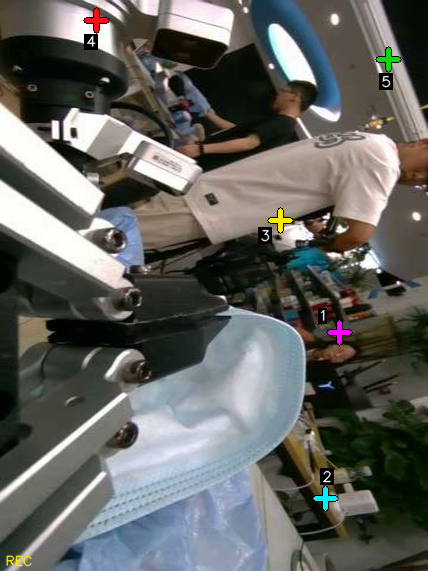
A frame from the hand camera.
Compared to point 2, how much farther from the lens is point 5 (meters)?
0.93 metres
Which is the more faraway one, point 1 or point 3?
Point 1
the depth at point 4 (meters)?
0.21 metres
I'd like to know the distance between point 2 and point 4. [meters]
1.81 metres
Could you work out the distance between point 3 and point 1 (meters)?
2.20 metres
